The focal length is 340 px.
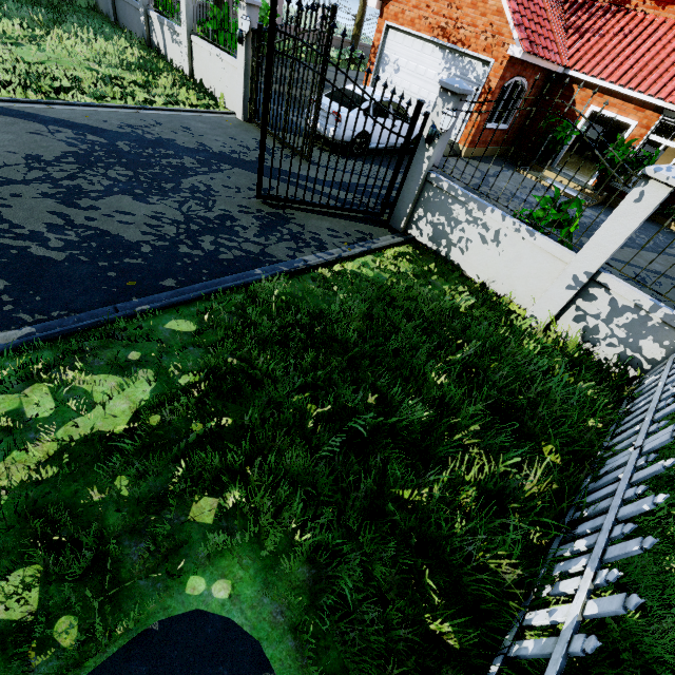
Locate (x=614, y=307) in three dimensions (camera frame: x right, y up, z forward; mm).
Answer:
(4086, 444, 4980)

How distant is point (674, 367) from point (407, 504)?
12.9 ft

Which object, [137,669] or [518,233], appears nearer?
[137,669]

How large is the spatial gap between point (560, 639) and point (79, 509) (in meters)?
3.23

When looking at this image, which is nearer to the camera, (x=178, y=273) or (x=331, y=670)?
(x=331, y=670)

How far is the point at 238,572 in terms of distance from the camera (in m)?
2.44

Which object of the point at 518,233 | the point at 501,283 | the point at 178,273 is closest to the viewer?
the point at 178,273

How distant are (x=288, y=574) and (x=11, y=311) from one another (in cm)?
382

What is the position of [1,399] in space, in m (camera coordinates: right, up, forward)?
(-2.89, -0.53, 2.91)

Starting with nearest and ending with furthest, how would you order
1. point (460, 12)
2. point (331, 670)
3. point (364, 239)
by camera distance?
point (331, 670)
point (364, 239)
point (460, 12)

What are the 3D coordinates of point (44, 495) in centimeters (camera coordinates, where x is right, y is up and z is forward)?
(-213, -115, 246)

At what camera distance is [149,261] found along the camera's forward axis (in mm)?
4594

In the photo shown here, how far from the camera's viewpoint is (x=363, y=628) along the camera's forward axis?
2.34 metres

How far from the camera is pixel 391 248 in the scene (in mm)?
6430

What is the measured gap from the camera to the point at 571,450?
12.3 ft

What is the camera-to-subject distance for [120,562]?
2.32 meters

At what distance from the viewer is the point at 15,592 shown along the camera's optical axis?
2.10 metres

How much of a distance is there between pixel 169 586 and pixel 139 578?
0.20 meters

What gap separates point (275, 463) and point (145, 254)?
3542 mm

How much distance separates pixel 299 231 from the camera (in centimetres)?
612

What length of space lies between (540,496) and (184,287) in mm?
4576

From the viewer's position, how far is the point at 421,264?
250 inches

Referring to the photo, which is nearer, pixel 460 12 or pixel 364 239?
pixel 364 239
